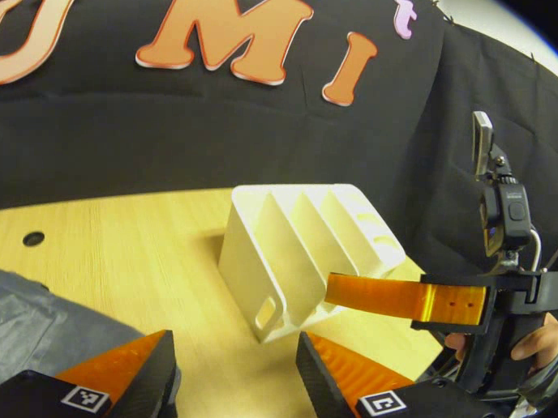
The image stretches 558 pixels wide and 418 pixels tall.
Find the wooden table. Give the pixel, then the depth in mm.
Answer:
(148, 259), 486 mm

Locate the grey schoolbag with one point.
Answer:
(14, 332)

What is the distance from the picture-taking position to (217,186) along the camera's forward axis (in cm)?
82.0

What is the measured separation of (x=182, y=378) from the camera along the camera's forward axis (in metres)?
0.298

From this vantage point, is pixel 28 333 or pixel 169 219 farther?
pixel 169 219

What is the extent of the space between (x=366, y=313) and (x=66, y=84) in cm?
88.4

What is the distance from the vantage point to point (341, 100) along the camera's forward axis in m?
0.779

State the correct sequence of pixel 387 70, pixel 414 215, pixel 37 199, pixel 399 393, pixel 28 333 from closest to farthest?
pixel 399 393 → pixel 28 333 → pixel 37 199 → pixel 387 70 → pixel 414 215

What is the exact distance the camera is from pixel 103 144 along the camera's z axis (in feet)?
1.632

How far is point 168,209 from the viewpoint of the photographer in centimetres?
65.4

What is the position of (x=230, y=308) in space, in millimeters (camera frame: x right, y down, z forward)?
(-88, 214, 454)

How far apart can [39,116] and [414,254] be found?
5.311 feet

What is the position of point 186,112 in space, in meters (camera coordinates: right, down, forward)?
(-0.214, -0.276, 0.567)

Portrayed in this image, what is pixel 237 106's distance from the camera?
63.0 centimetres

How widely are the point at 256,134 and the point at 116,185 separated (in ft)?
1.411

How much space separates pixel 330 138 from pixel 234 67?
0.483 m

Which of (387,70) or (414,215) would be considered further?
(414,215)

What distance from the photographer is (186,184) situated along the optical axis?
740 mm

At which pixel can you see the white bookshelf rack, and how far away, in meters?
(298, 251), 0.440 meters

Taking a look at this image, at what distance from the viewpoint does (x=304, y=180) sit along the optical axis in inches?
40.79
